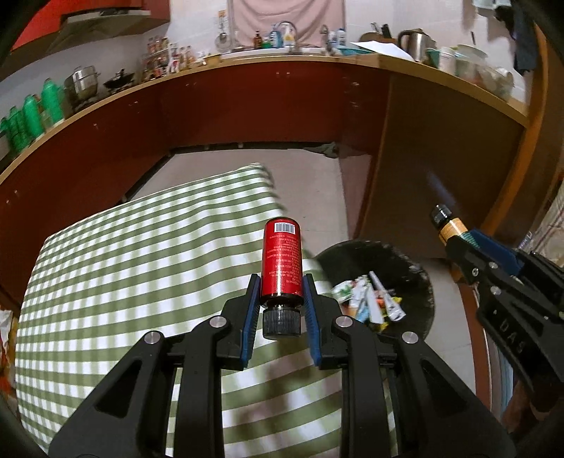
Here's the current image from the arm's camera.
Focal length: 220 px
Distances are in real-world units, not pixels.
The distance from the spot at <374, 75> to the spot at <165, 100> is 67.2 in.
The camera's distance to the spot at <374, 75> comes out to 18.4 in.
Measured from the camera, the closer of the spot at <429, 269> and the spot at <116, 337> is the spot at <116, 337>.
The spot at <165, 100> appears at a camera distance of 55.9 in.
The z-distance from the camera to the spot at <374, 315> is 12.0 in.
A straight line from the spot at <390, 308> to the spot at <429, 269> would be 29.0 in long.
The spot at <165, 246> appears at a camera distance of 9.3 in.
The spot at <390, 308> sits 12.4 in from the camera.
